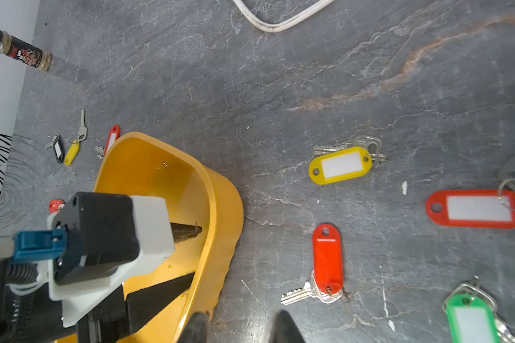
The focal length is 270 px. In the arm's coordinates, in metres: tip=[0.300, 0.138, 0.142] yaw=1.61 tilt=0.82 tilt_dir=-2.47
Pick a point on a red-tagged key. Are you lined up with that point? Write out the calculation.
Red-tagged key: pixel (327, 240)
Going straight down, the gripper lands at: (332, 263)
Error right in the image ≈ -0.003 m
Error up in the image ≈ 0.016 m
Image right, in the arm's axes = (cos(yaw), sin(yaw)) = (cos(1.61), sin(1.61)) = (-0.039, 0.999)
Image up, in the arm's axes = (-sin(yaw), cos(yaw)) = (-0.999, -0.039)
Move = error right × image right + error up × image up = -0.003 × (-0.039, 0.999) + 0.016 × (-0.999, -0.039) = (-0.016, -0.004) m
New position = tip + move = (0.300, 0.138) + (-0.016, -0.004) = (0.284, 0.134) m
Distance to move = √((-0.016)² + (-0.004)²) = 0.016 m
Lined up (within 0.02 m)? 0.016 < 0.02, so yes
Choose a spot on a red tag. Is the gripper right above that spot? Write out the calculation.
Red tag: pixel (458, 208)
Going straight down, the gripper lands at: (332, 263)
Error right in the image ≈ 0.081 m
Error up in the image ≈ 0.039 m
Image right, in the arm's axes = (cos(yaw), sin(yaw)) = (cos(1.61), sin(1.61)) = (-0.039, 0.999)
Image up, in the arm's axes = (-sin(yaw), cos(yaw)) = (-0.999, -0.039)
Move = error right × image right + error up × image up = 0.081 × (-0.039, 0.999) + 0.039 × (-0.999, -0.039) = (-0.042, 0.079) m
New position = tip + move = (0.300, 0.138) + (-0.042, 0.079) = (0.258, 0.217) m
Distance to move = √((-0.042)² + 0.079²) = 0.089 m
Lined up (within 0.02 m)? 0.089 ≥ 0.02, so no
